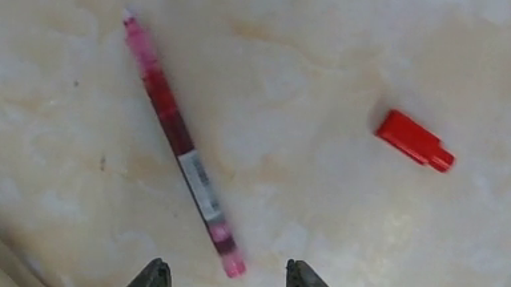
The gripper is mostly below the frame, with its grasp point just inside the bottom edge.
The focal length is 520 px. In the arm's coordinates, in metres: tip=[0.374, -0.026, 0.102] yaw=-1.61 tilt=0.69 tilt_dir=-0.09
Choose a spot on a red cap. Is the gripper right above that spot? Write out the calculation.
Red cap: at (399, 130)
Where the gripper would land: (226, 220)
Error right in the image ≈ 0.071 m
Error up in the image ≈ 0.039 m
Image right, in the arm's axes = (cos(yaw), sin(yaw)) = (cos(-1.61), sin(-1.61)) = (-0.039, -0.999)
Image up, in the arm's axes = (-sin(yaw), cos(yaw)) = (0.999, -0.039)
Move = error right × image right + error up × image up = 0.071 × (-0.039, -0.999) + 0.039 × (0.999, -0.039) = (0.036, -0.072) m
New position = tip + move = (0.374, -0.026) + (0.036, -0.072) = (0.410, -0.098) m
Distance to move = √(0.036² + (-0.072)²) = 0.080 m
Lined up (within 0.02 m)? 0.080 ≥ 0.02, so no
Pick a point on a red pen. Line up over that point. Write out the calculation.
Red pen: at (139, 41)
Where the gripper would land: (226, 220)
Error right in the image ≈ -0.034 m
Error up in the image ≈ 0.075 m
Image right, in the arm's axes = (cos(yaw), sin(yaw)) = (cos(-1.61), sin(-1.61)) = (-0.039, -0.999)
Image up, in the arm's axes = (-sin(yaw), cos(yaw)) = (0.999, -0.039)
Move = error right × image right + error up × image up = -0.034 × (-0.039, -0.999) + 0.075 × (0.999, -0.039) = (0.076, 0.031) m
New position = tip + move = (0.374, -0.026) + (0.076, 0.031) = (0.450, 0.005) m
Distance to move = √(0.076² + 0.031²) = 0.082 m
Lined up to begin with (within 0.02 m)? 0.082 ≥ 0.02, so no
